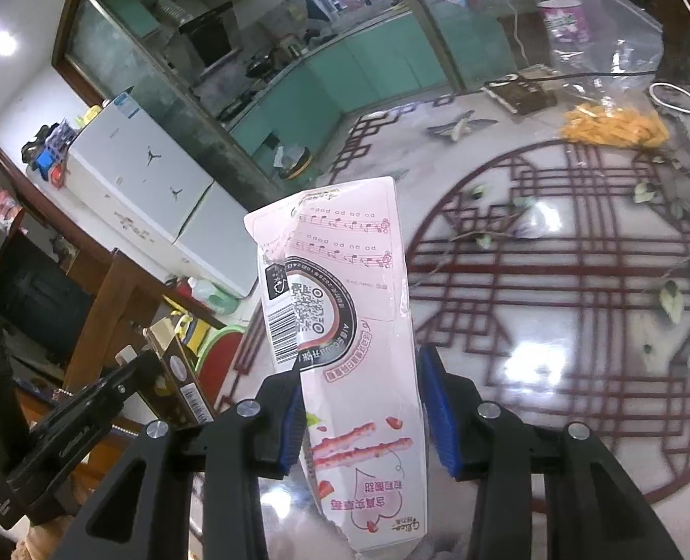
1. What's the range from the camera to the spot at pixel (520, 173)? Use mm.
Its depth is about 324 millimeters.
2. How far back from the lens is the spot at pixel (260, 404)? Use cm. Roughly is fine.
It's 8 centimeters away.
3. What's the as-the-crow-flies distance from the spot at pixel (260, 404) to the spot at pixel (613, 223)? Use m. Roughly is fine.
Best guess: 0.34 meters.
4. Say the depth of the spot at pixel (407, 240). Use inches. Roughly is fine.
It's about 15 inches away.
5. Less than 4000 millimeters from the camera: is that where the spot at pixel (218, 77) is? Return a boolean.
True
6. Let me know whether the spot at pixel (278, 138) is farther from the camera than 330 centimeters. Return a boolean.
False
